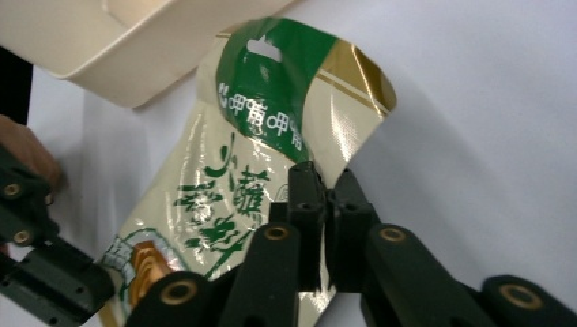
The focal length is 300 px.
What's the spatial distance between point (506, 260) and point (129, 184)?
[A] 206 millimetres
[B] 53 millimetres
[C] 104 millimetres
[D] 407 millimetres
A
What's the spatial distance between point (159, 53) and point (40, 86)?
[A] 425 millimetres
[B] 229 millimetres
B
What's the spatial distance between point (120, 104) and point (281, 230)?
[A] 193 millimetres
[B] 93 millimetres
A
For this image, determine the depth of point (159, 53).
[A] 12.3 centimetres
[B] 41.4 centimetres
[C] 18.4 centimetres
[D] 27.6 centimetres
C
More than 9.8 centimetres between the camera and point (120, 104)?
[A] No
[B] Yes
B
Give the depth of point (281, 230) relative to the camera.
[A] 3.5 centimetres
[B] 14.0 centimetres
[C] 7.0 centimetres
C
